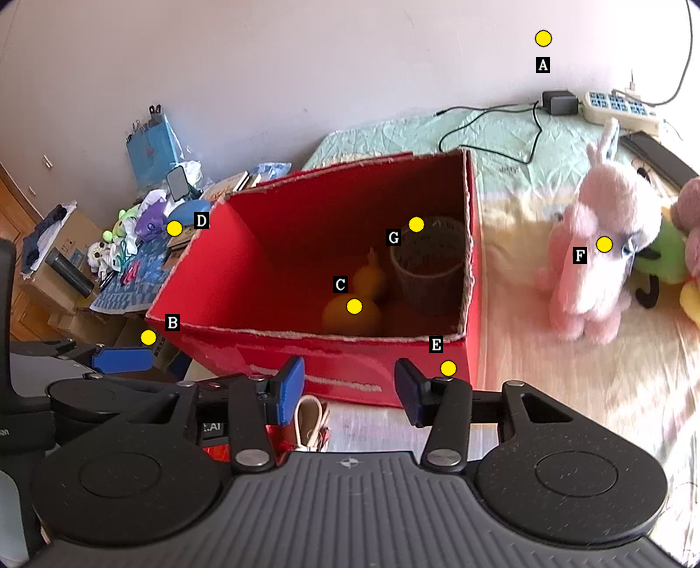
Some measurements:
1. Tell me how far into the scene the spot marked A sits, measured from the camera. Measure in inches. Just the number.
15.8
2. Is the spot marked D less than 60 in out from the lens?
Yes.
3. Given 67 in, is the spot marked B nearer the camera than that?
Yes.
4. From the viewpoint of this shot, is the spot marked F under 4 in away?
No.
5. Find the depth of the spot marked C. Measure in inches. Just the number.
11.6
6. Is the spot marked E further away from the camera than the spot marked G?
No.
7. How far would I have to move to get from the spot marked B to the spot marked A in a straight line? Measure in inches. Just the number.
64.6
